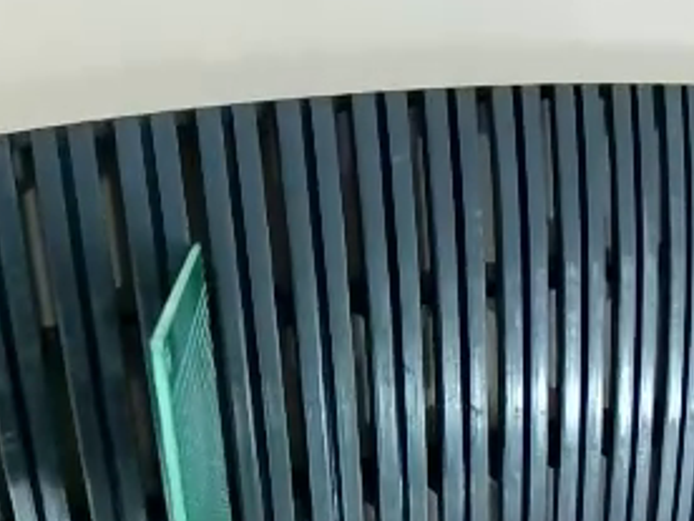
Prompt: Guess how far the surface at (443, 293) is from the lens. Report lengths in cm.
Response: 20

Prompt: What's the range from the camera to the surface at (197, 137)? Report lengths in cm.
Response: 17

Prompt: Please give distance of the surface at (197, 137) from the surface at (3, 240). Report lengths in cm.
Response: 4

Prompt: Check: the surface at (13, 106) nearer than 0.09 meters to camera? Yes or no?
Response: No.

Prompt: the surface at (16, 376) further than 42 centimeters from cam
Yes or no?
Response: No.

